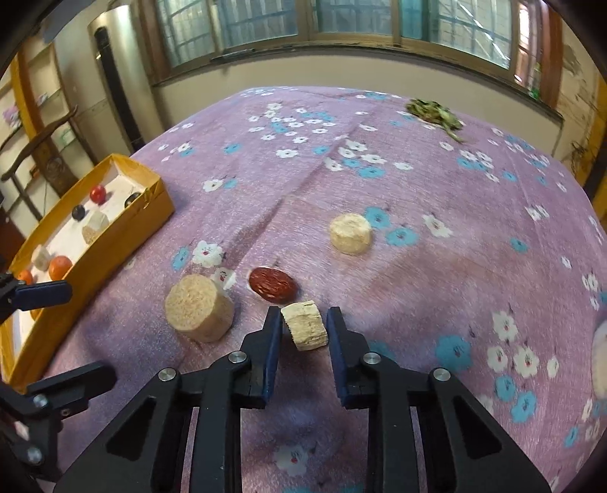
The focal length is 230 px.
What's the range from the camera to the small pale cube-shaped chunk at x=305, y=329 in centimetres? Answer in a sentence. The estimated depth of the small pale cube-shaped chunk at x=305, y=329 from the camera is 10.9 cm.
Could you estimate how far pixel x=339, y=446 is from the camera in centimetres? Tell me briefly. The distance between the lens and pixel x=339, y=446 is 8.4 cm.
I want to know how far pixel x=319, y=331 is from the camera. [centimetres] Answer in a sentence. The estimated depth of pixel x=319, y=331 from the camera is 10.9 cm.
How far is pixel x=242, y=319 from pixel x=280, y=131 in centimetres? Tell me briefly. Straight-line distance, pixel x=242, y=319 to pixel x=280, y=131: 27.1 cm.
